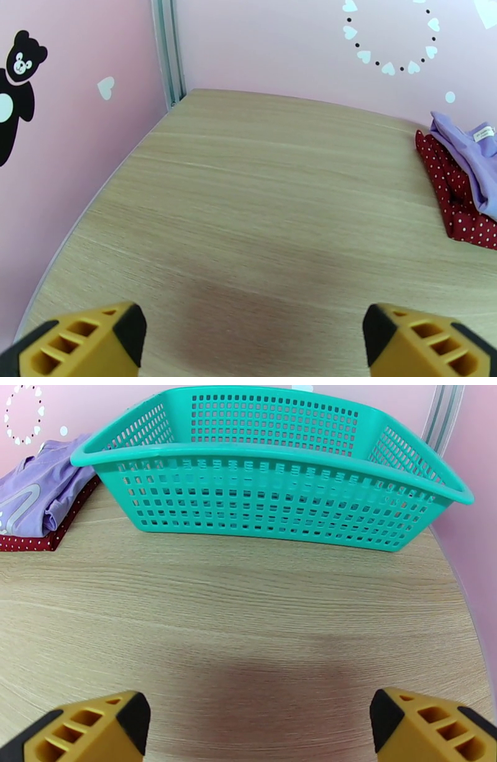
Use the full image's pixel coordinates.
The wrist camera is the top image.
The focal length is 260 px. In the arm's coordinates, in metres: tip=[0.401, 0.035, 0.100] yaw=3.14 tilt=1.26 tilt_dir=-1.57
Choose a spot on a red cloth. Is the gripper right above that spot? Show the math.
Red cloth: pixel (456, 195)
Spot straight below the gripper: (256, 356)
Offset right in the image ≈ 0.226 m
Offset up in the image ≈ 0.121 m
Image right, in the arm's axes = (cos(yaw), sin(yaw)) = (cos(3.14), sin(3.14)) = (-1.000, 0.002)
Image up, in the arm's axes = (-sin(yaw), cos(yaw)) = (-0.002, -1.000)
Move = offset right · image right + offset up · image up = 0.226 · (-1.000, 0.002) + 0.121 · (-0.002, -1.000) = (-0.226, -0.121) m
Goal = tip + move = (0.401, 0.035) + (-0.226, -0.121) = (0.175, -0.086) m
Distance to move = √((-0.226)² + (-0.121)²) = 0.256 m
Lined up (within 0.02 m)? 0.256 ≥ 0.02, so no
